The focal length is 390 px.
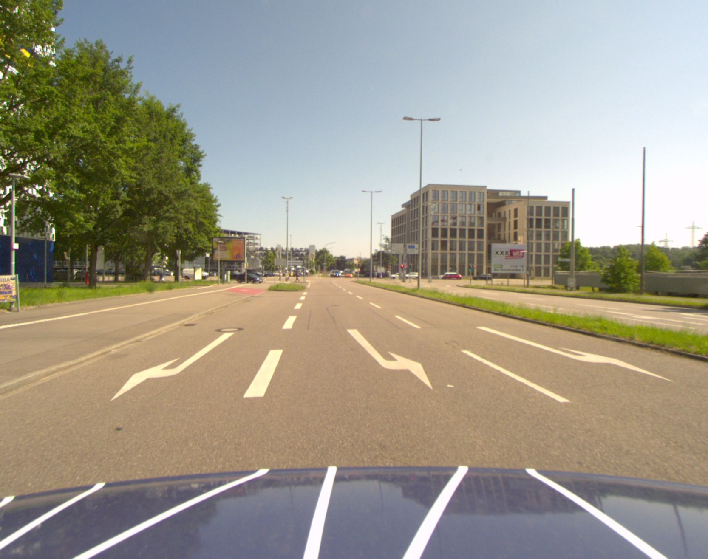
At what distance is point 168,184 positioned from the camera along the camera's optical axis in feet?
98.7

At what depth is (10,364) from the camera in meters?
6.52

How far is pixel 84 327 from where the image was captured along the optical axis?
1063cm

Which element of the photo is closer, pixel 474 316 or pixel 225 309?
pixel 474 316

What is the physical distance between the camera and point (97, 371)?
675cm

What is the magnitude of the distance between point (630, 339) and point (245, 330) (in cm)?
944

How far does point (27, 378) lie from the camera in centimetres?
582

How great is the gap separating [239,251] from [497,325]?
36.1m

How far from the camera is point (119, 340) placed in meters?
9.20

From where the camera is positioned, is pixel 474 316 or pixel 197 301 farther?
pixel 197 301

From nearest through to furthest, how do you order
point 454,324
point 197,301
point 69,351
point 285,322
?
point 69,351 < point 454,324 < point 285,322 < point 197,301

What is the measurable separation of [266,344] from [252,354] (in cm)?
111

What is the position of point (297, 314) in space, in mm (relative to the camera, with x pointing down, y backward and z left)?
(1375, -15436, 2292)

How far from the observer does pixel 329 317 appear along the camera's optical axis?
560 inches

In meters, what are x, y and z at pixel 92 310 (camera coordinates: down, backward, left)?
(1.22, -14.71, 10.34)

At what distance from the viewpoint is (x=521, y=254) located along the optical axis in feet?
189

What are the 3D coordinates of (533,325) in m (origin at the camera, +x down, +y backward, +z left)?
(1.32, -11.54, -5.16)

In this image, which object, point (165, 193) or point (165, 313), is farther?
point (165, 193)

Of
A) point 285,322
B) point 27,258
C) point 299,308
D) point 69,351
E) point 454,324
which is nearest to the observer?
point 69,351

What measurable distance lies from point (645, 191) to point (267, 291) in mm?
30806

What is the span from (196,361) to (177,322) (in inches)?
228

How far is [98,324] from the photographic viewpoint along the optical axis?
11228 millimetres

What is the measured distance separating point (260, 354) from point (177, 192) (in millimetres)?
25930
